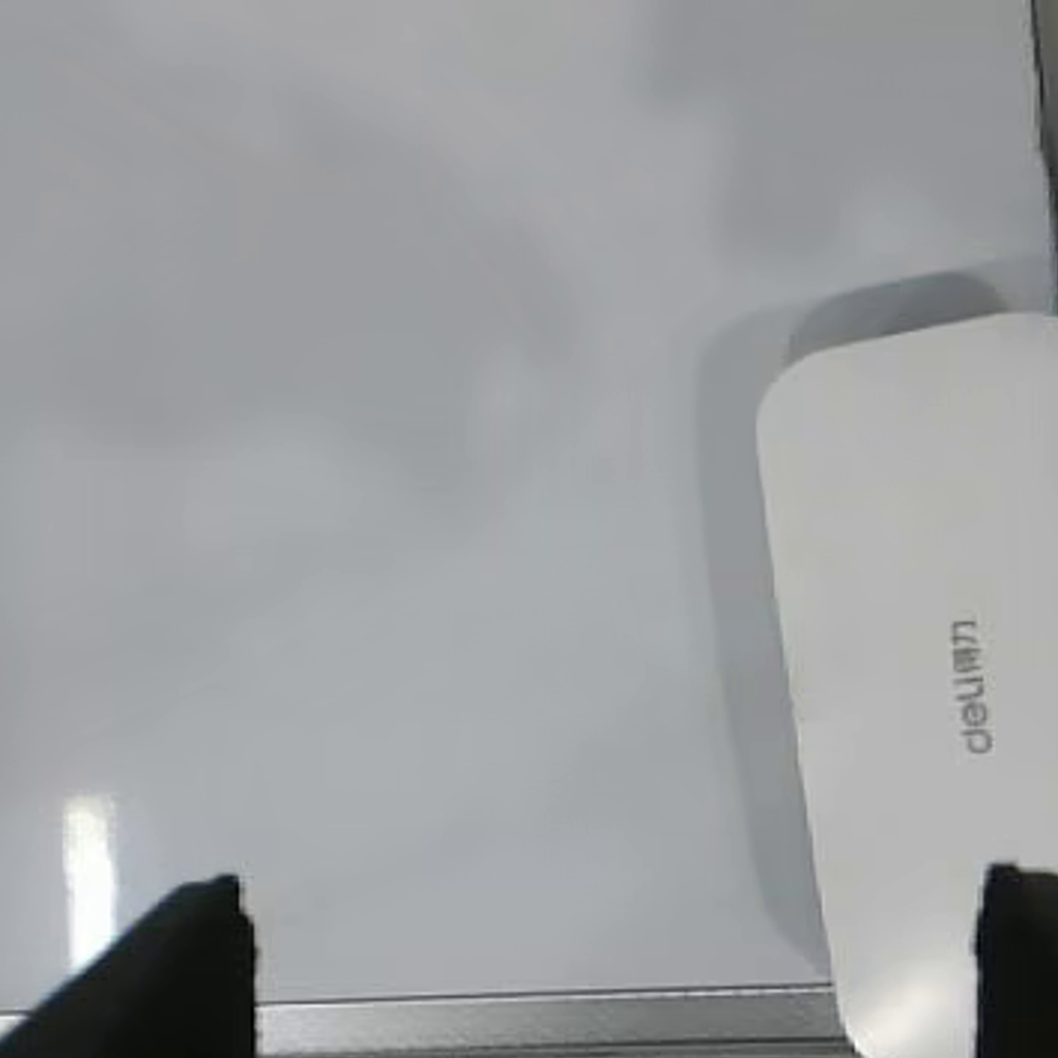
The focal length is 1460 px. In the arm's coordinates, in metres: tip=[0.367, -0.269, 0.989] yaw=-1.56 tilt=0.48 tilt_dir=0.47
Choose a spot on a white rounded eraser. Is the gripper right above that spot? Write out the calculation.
White rounded eraser: pixel (978, 727)
Spot straight below the gripper: (783, 788)
Error right in the picture ≈ 0.036 m
Error up in the picture ≈ 0.014 m
Picture right, in the arm's axes = (cos(yaw), sin(yaw)) = (cos(-1.56), sin(-1.56)) = (0.011, -1.000)
Picture up, in the arm's axes = (-sin(yaw), cos(yaw)) = (1.000, 0.011)
Move = error right · picture right + error up · picture up = 0.036 · (0.011, -1.000) + 0.014 · (1.000, 0.011) = (0.014, -0.036) m
New position = tip + move = (0.367, -0.269) + (0.014, -0.036) = (0.381, -0.305) m
Length of the move = √(0.014² + (-0.036)²) = 0.039 m
Lined up (within 0.02 m)? 0.039 ≥ 0.02, so no
